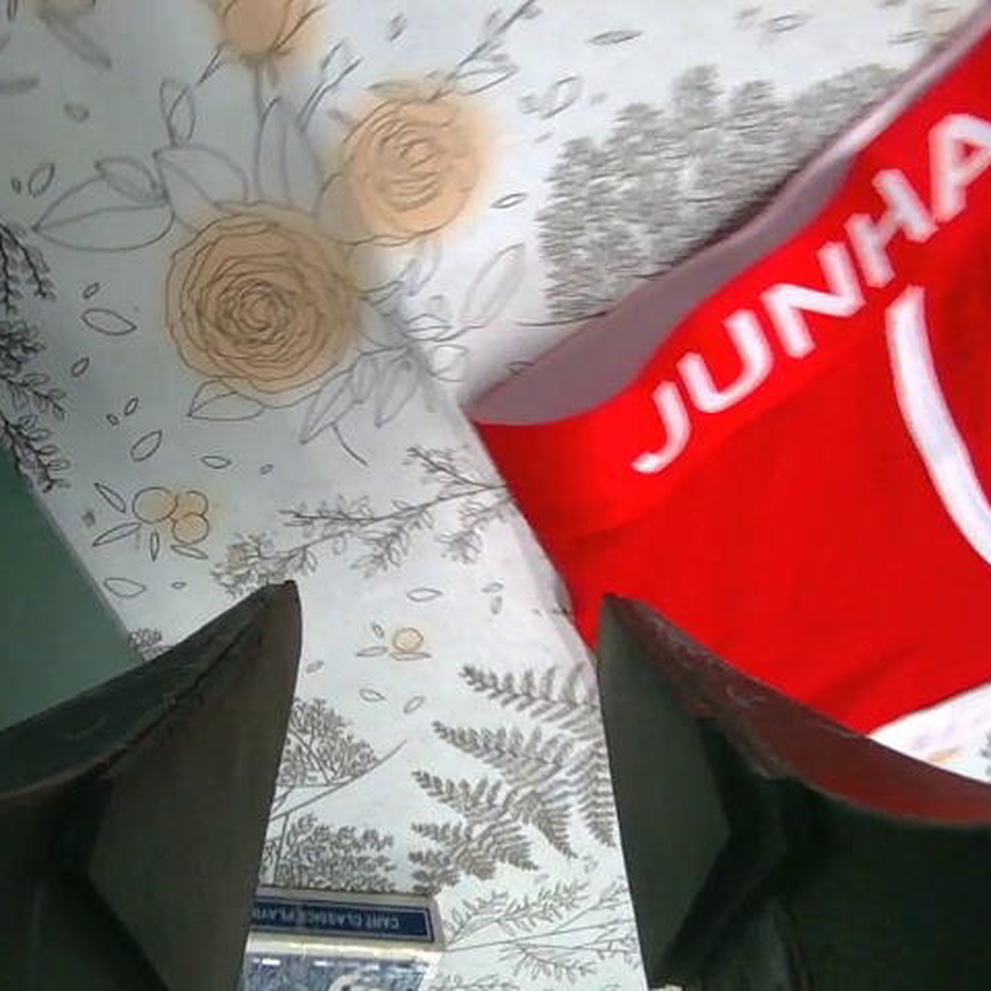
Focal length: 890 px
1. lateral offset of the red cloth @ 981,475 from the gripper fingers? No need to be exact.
14 centimeters to the right or so.
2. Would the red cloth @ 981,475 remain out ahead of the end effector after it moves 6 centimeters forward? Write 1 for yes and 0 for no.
1
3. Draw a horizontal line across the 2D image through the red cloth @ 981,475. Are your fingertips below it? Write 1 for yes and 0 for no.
1.
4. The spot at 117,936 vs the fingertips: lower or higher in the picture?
The spot at 117,936 is lower in the picture.
